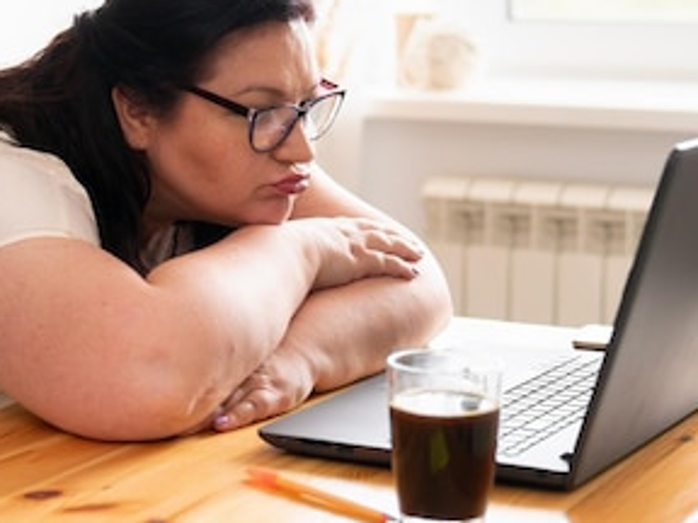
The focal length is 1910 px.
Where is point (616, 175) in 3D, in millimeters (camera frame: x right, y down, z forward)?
(457, -147, 3269)

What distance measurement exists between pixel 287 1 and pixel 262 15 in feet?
0.11

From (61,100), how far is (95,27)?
0.09 meters

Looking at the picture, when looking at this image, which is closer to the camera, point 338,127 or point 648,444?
point 648,444

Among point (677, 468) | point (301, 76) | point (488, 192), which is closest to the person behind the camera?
point (677, 468)

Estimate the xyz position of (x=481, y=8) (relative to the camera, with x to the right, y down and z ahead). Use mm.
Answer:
(250, -480, 3614)

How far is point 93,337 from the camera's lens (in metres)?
1.58

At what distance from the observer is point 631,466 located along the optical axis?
5.03 ft

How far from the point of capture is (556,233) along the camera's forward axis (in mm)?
3272

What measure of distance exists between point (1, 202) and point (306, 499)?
16.3 inches

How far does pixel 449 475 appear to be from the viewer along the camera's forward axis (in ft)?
4.40

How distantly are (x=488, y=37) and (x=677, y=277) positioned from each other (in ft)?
7.34

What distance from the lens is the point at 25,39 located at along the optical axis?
11.6 feet

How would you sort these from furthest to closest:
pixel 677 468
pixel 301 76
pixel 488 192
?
pixel 488 192 > pixel 301 76 > pixel 677 468

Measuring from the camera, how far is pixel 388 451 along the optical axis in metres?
1.52

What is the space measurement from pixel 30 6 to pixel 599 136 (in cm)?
108

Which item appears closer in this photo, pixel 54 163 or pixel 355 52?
pixel 54 163

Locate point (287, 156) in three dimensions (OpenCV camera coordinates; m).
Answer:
(-0.06, -0.10, 1.84)

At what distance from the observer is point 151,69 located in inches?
72.3

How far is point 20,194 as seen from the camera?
1.66 meters

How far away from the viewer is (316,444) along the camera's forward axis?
1564 millimetres

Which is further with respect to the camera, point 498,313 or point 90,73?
point 498,313

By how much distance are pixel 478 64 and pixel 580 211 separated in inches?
14.5
